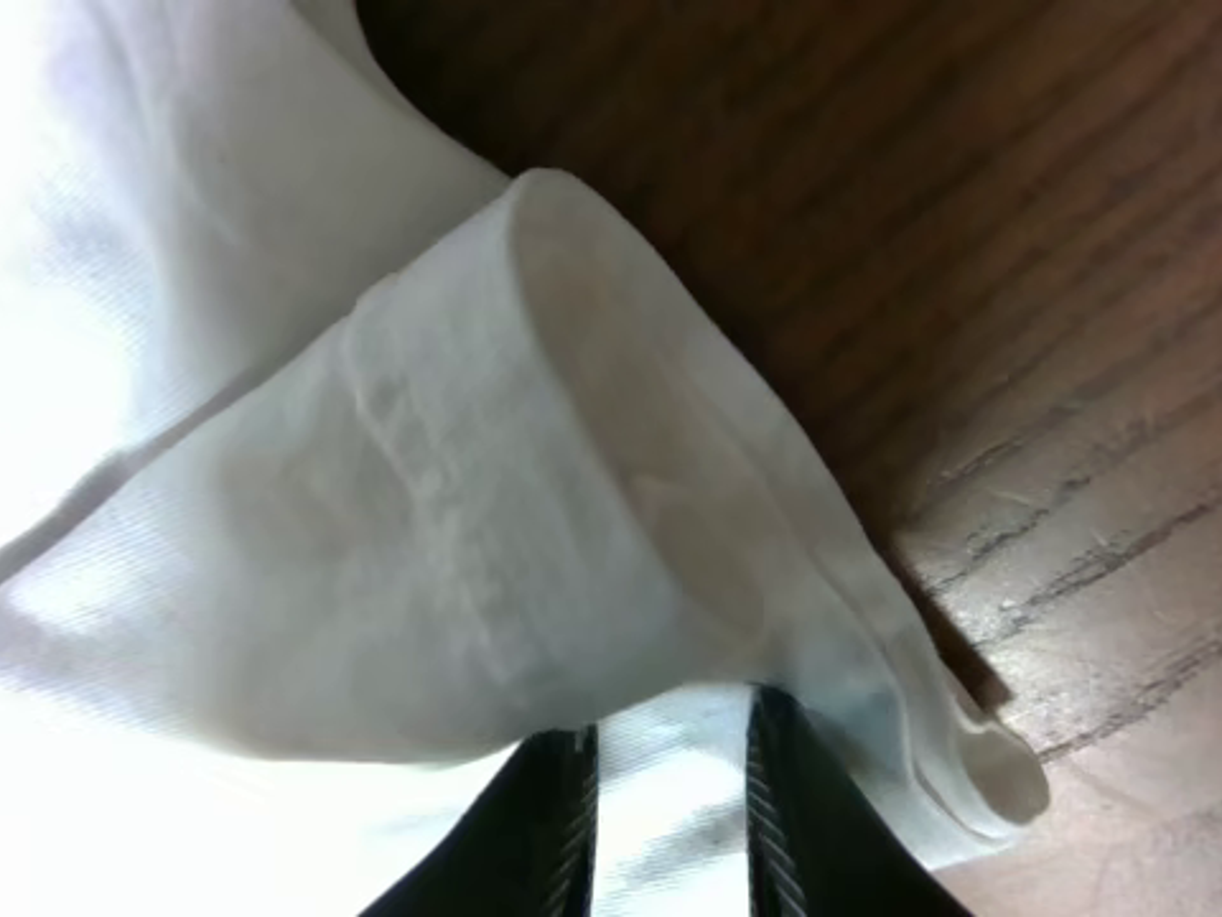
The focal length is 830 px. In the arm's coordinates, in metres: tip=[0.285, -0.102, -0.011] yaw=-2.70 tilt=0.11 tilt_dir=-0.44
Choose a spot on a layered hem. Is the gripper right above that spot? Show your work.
Layered hem: pixel (456, 485)
Spot straight below the gripper: (674, 749)
Gap right in the image ≈ -0.022 m
Gap up in the image ≈ 0.033 m
Image right, in the arm's axes = (cos(yaw), sin(yaw)) = (cos(-2.70), sin(-2.70)) = (-0.904, -0.427)
Image up, in the arm's axes = (-sin(yaw), cos(yaw)) = (0.427, -0.904)
Move = gap right × image right + gap up × image up = -0.022 × (-0.904, -0.427) + 0.033 × (0.427, -0.904) = (0.034, -0.020) m
Target = tip + move = (0.285, -0.102) + (0.034, -0.020) = (0.319, -0.122) m
Length of the move = √(0.034² + (-0.020)²) = 0.039 m
Lined up (within 0.02 m)? 0.039 ≥ 0.02, so no
